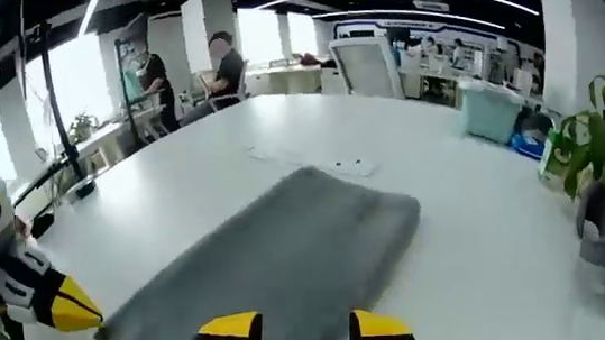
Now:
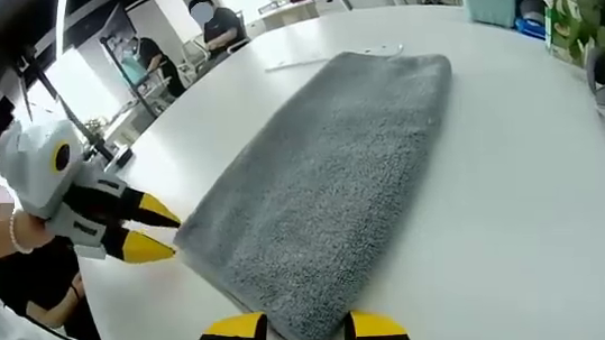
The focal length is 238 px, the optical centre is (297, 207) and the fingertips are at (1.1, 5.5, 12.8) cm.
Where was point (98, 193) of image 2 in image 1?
[24, 266]
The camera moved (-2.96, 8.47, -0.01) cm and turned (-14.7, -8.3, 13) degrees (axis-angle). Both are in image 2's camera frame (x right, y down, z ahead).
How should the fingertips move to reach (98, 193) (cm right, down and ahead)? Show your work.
In image 1: (24, 266)
Lens distortion: too large to triangulate
Estimated depth: about 17.0 cm
Right of the camera: about -19.4 cm
Down from the camera: about -1.4 cm
From the fingertips = (right, down, depth) - fingertips = (-19.4, -1.4, 17.0) - (1.1, 5.5, 12.8) = (-20.5, -6.9, 4.2) cm
Between the fingers? no
